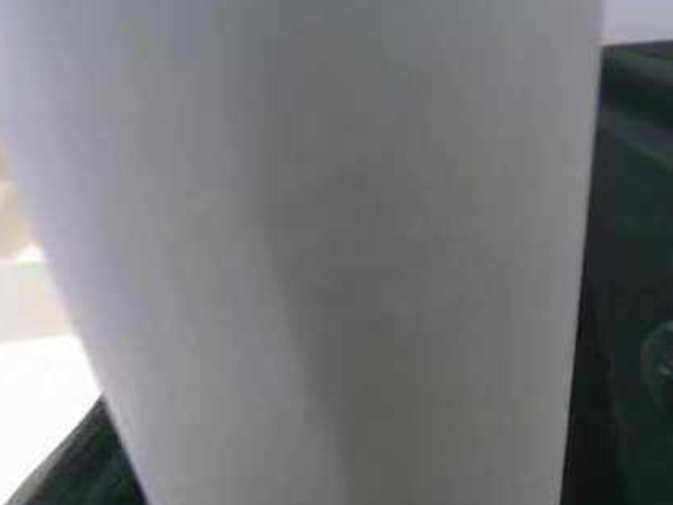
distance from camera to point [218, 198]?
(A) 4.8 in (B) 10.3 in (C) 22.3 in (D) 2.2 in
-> (D)
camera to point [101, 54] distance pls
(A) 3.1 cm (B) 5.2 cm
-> (B)
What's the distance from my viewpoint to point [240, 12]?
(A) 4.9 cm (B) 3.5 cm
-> (A)
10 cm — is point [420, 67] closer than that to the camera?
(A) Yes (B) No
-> (A)
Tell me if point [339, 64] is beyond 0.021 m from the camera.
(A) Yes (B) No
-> (A)
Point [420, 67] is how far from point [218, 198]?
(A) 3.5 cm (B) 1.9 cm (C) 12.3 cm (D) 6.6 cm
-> (B)
